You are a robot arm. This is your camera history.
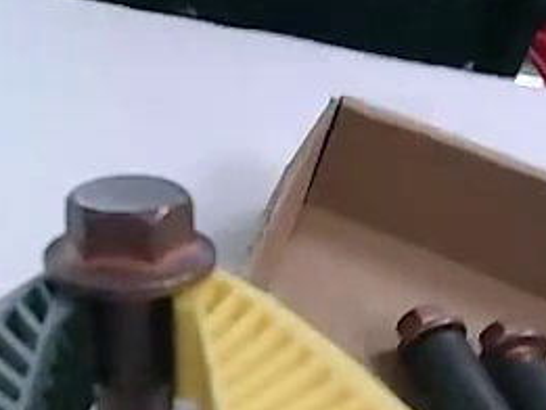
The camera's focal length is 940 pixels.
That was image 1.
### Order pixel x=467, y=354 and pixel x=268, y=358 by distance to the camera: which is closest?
Pixel x=268, y=358.

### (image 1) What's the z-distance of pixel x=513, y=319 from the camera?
32.9 centimeters.

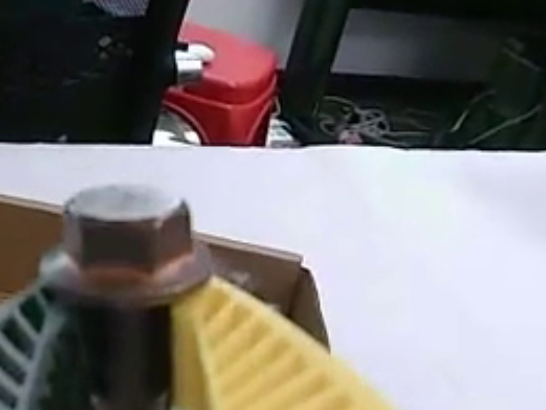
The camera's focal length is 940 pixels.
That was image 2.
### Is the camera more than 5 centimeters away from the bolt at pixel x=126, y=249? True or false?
True.

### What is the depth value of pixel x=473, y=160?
72.5 centimeters.

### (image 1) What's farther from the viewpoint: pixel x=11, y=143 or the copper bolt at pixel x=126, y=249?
Pixel x=11, y=143.

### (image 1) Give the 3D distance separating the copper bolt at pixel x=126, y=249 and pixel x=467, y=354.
19.5 centimeters.

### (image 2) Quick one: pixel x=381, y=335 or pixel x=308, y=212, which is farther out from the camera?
Pixel x=308, y=212.

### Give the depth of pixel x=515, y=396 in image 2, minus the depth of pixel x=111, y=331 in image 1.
33.7 centimeters.

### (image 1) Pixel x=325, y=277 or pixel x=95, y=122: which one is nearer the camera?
Pixel x=325, y=277.

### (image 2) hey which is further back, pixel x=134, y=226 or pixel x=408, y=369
Pixel x=408, y=369.

